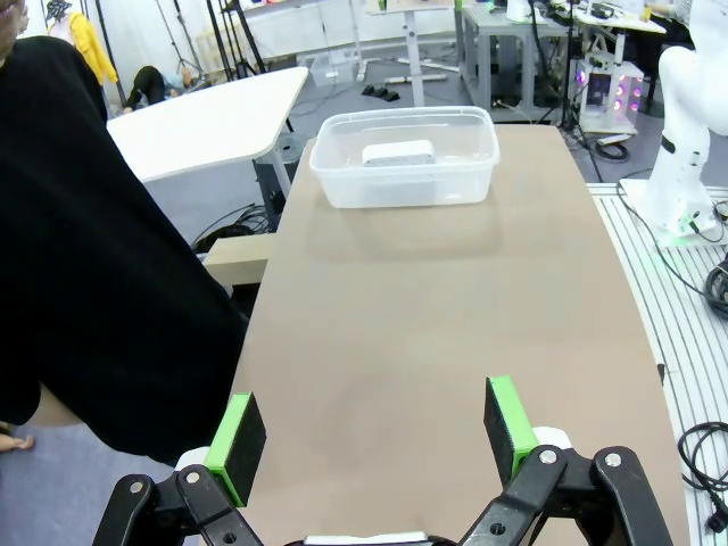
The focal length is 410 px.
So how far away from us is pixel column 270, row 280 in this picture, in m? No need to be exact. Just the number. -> 0.67
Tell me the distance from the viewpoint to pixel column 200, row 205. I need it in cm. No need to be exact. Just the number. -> 242
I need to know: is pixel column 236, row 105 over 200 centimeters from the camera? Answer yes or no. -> no
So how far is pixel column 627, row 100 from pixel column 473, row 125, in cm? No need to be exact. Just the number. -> 222
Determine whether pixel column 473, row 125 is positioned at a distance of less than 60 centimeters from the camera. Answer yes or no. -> no
